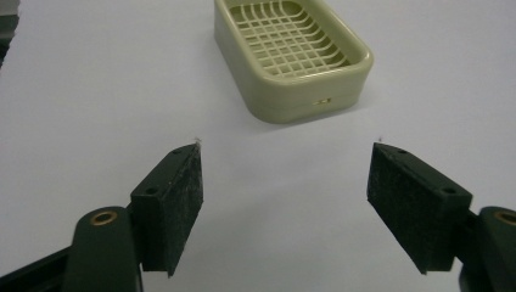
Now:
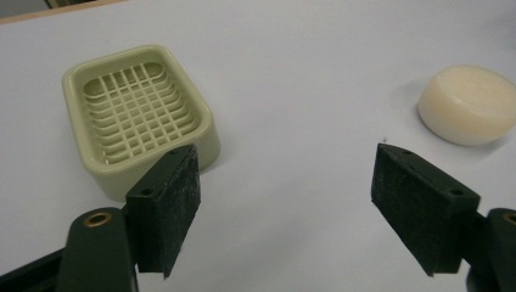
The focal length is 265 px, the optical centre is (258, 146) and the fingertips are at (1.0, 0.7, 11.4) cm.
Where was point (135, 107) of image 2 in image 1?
[279, 38]
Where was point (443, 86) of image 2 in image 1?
out of view
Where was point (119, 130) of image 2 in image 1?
[268, 55]
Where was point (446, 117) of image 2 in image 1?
out of view
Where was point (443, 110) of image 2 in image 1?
out of view
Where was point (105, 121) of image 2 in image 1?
[253, 44]
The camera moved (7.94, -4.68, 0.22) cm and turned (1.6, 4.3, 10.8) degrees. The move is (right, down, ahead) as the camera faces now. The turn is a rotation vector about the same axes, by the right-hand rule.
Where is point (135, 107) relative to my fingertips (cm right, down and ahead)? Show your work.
In image 1: (279, 38)
Lens distortion: small
With the camera's turn undone = (279, 38) rotated by (-1.6, -4.3, -10.8) degrees = (239, 46)
Shift in x = 239 - 135 = 104 px
Pixels from centre = 239 - 258 = -19 px
Depth = (focal length * move right - pixels from centre * move ahead) / shift = (265 * 7.94 - (-19) * 0.22) / 104 = (2104.1 - (-4.18)) / 104 = 2108.28 / 104 = 20.3 cm
Right of the camera = (x - centre x) * depth / focal length = (135 - 258) * 20.3 / 265 = -9.4 cm
Down from the camera = (y - centre y) * depth / focal length = (107 - 146) * 20.3 / 265 = -3.0 cm
From the fingertips = (right, down, depth) - fingertips = (-9.4, -3.0, 20.3) - (1.0, 0.7, 11.4) = (-10.4, -3.7, 8.9) cm
Between the fingers? no
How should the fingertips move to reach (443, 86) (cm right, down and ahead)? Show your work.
In image 1: out of view, so can't triangulate
Depth ~ 20.1 cm
Right of the camera ~ 14.2 cm
Down from the camera ~ -4.6 cm
From the fingertips = (right, down, depth) - fingertips = (14.2, -4.6, 20.1) - (1.0, 0.7, 11.4) = (13.2, -5.3, 8.7) cm
Between the fingers? no
